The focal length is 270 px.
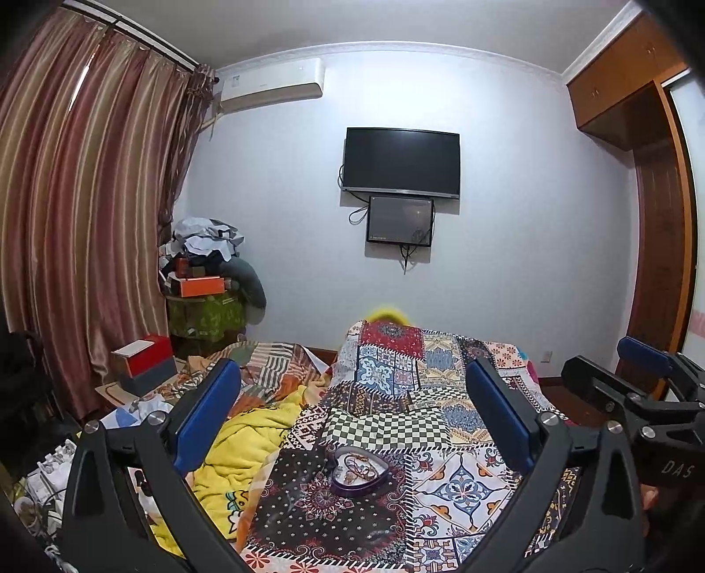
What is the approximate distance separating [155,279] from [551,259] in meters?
2.676

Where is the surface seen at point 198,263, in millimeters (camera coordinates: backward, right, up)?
(-1460, -945, 124)

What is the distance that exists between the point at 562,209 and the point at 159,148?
2.905 metres

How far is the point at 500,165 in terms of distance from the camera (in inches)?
58.36

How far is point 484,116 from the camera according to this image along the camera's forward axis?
1.443 meters

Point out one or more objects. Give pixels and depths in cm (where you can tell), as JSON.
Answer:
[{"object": "TV", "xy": [401, 161], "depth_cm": 153.0}, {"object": "heart-shaped purple tin", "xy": [359, 470], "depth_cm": 37.7}, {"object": "wooden wardrobe", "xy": [661, 247]}, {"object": "cluttered corner stand", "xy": [205, 287], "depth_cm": 142.0}, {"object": "yellow blanket", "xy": [247, 445], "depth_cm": 47.0}]

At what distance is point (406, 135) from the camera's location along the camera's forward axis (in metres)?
1.500

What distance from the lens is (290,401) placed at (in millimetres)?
780

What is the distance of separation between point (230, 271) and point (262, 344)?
1.965 feet

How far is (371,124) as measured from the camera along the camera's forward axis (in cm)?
158.2

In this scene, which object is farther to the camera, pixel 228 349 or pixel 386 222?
pixel 386 222

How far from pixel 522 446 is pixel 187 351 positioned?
193.9 centimetres

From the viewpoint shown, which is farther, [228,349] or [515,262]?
[515,262]

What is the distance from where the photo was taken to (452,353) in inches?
36.97

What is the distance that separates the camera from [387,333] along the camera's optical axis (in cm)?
100.4

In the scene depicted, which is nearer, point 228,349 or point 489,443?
point 489,443

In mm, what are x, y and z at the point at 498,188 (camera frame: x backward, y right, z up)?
(-1511, 942, 620)

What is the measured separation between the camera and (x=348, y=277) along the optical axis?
1.757m
